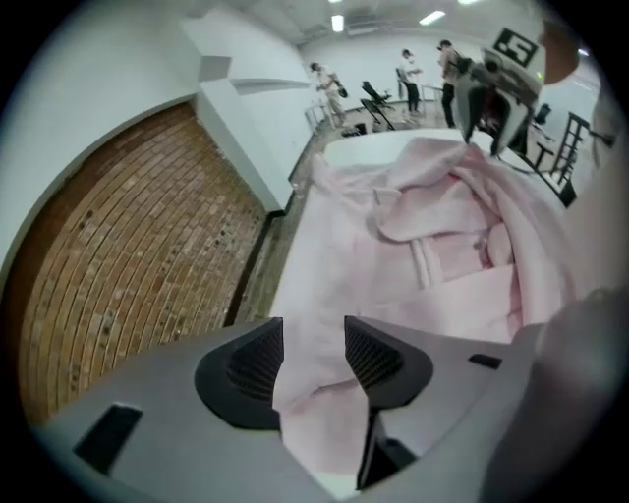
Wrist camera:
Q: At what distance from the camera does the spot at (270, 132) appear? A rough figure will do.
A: About 174 cm.
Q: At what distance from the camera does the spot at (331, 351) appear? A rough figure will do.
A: About 12 cm.
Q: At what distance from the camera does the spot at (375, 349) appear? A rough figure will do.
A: About 6 cm.
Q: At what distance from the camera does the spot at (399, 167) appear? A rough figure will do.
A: About 23 cm.
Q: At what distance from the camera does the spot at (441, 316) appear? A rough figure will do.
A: About 11 cm.
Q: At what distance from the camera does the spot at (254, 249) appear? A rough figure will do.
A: About 140 cm.
